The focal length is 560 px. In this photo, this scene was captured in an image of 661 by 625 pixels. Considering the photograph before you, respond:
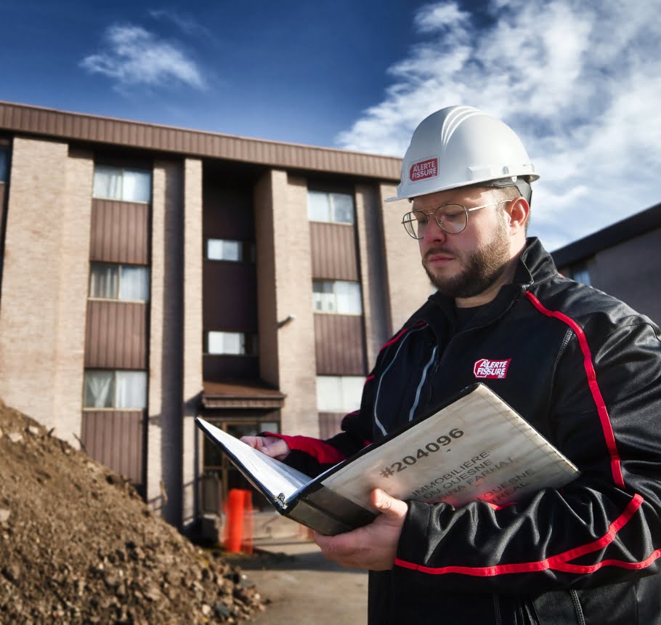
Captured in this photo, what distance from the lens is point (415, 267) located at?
72.3 feet

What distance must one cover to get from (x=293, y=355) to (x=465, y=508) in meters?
18.3

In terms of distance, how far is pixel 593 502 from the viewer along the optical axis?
149cm

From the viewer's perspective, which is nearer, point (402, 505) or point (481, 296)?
point (402, 505)

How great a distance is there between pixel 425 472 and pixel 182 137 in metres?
20.3

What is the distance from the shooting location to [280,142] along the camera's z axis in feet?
69.2

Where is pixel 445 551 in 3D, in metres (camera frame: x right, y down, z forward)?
(0.31, 0.64, 1.51)

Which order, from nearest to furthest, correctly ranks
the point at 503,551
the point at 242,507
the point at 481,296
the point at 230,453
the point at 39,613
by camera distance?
the point at 503,551
the point at 230,453
the point at 481,296
the point at 39,613
the point at 242,507

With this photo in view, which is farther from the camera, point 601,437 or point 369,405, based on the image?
point 369,405

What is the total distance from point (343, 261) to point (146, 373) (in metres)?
8.33

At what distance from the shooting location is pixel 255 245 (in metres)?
21.7

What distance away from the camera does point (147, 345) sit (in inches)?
725

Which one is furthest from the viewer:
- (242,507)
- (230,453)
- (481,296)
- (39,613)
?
(242,507)

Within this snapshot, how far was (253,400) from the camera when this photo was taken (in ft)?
60.6

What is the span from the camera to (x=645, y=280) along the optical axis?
21.8m

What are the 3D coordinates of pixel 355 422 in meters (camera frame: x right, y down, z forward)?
(0.12, 0.52, 2.64)

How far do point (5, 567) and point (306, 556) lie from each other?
328 inches

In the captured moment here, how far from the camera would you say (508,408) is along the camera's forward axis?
1363 mm

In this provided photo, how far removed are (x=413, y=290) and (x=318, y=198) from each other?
5.17m

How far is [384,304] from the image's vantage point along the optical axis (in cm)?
2164

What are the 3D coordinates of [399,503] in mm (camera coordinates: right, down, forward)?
(189, 520, 1529)

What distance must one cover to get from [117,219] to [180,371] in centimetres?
564

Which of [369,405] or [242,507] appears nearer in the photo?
[369,405]
